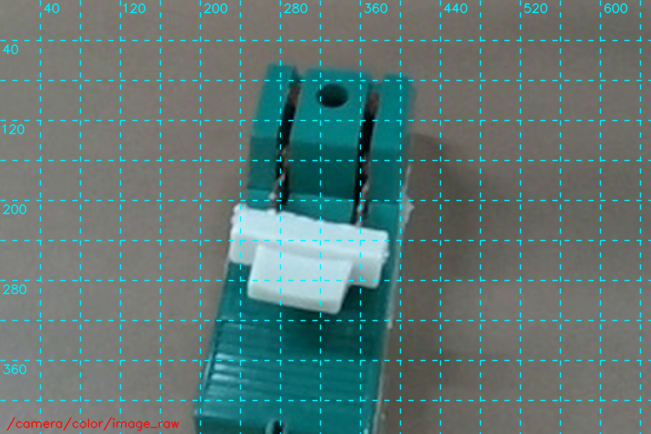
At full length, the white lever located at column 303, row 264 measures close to 3.7 centimetres.
